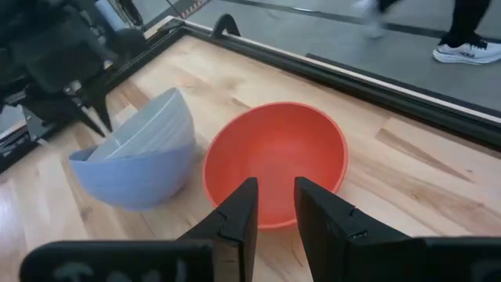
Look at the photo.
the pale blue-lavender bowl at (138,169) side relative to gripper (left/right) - Left.
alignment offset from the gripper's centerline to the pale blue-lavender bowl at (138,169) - Left: 13 cm, then down: 6 cm.
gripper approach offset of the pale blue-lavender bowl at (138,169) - 14 cm.
